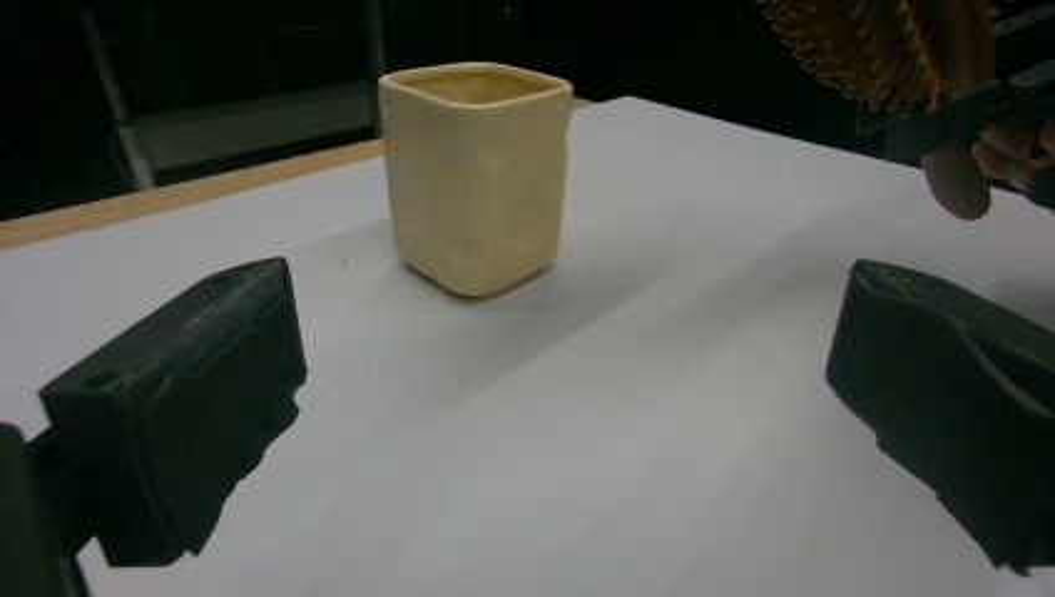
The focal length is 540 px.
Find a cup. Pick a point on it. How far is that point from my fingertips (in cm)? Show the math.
Where the fingertips would meet: pixel (576, 329), depth ≈ 11.2 cm
Cup: pixel (474, 115), depth ≈ 24.1 cm
Ahead = object depth − fingertip depth = 24.1 − 11.2 = 12.9 cm
Right of the fingertips ≈ -3.4 cm
Down from the fingertips ≈ -8.8 cm
Total distance = √(ahead² + right² + down²) = √(12.9² + (-3.4)² + (-8.8)²) = 16.0 cm
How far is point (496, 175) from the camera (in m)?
0.26
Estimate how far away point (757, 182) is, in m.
0.48
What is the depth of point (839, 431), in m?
0.24
